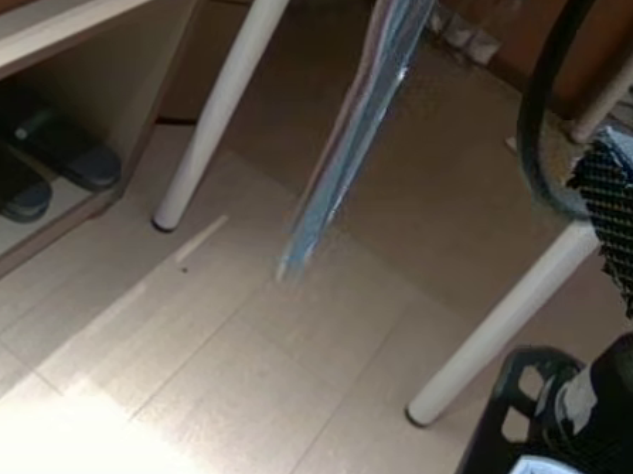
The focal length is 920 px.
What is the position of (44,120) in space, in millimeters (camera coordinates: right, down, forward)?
(-388, -165, 1291)

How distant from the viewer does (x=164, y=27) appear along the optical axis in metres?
1.190

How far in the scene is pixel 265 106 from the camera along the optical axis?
1.756 metres

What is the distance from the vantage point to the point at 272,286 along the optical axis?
1.443 meters

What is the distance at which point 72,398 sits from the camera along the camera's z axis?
1136 millimetres

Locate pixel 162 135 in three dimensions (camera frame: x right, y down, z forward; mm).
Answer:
(-262, -173, 1567)

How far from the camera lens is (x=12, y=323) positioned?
1164 mm

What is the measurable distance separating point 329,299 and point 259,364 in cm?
20.8

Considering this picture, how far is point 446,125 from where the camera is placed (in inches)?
80.58

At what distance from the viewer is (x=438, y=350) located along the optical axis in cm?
154.0

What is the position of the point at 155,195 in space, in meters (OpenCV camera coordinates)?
(-0.254, -0.063, 1.454)

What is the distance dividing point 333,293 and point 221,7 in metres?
0.482

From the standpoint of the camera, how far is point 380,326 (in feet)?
4.947

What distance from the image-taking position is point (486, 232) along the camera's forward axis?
6.026ft
